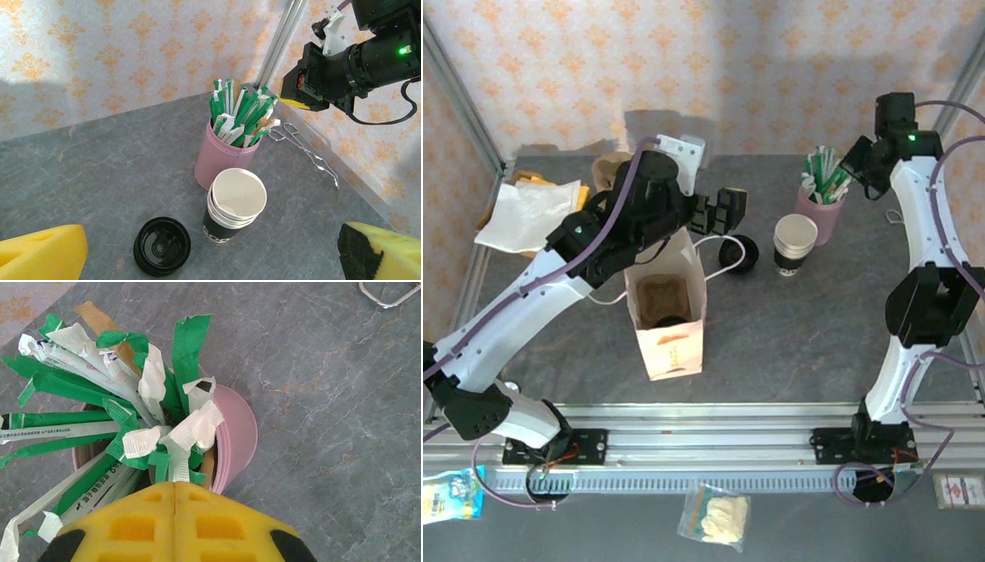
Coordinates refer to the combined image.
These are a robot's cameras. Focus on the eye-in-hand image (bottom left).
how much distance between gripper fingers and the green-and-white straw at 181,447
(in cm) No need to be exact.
Approximately 2 cm
